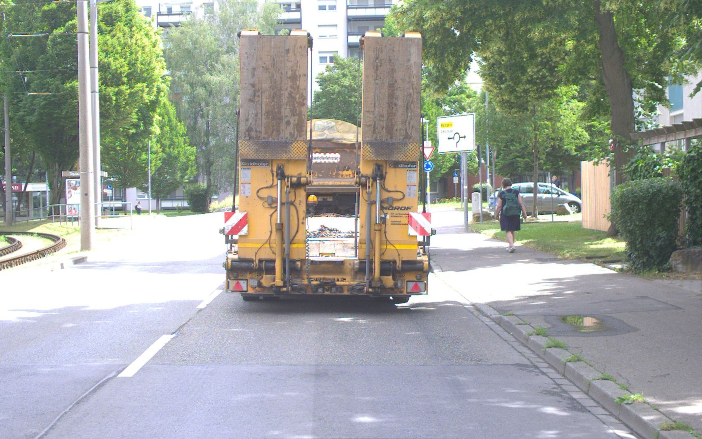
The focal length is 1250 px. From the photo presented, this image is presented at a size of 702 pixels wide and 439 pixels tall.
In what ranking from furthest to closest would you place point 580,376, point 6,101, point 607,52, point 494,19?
1. point 6,101
2. point 607,52
3. point 494,19
4. point 580,376

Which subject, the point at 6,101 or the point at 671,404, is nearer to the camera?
the point at 671,404

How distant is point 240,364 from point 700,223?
11.7 meters

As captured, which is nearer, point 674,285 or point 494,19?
point 674,285

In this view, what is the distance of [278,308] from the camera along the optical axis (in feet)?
54.3

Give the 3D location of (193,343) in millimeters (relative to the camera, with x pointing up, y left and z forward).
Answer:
(-1301, 1582, 12807)

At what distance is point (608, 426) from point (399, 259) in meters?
6.82

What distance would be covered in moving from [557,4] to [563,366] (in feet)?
54.0

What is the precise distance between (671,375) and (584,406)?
1.10 meters

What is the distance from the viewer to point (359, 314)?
1593cm

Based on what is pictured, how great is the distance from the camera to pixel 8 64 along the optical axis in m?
74.1

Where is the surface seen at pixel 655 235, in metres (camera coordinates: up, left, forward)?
(-0.32, -4.88, 19.89)

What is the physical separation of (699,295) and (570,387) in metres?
7.06

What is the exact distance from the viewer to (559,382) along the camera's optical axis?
1036 cm

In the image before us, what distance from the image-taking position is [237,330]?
14023 mm

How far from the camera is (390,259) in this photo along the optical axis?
15.0 m

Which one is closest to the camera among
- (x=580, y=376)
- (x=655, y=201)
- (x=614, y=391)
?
(x=614, y=391)

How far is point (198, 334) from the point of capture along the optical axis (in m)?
13.5

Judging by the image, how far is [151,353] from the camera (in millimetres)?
11969

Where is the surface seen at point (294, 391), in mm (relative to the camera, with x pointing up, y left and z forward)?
(-1362, 420, 9748)

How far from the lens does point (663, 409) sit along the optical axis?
8441 mm

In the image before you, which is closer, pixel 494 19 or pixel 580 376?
pixel 580 376

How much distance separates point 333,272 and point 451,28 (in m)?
14.1
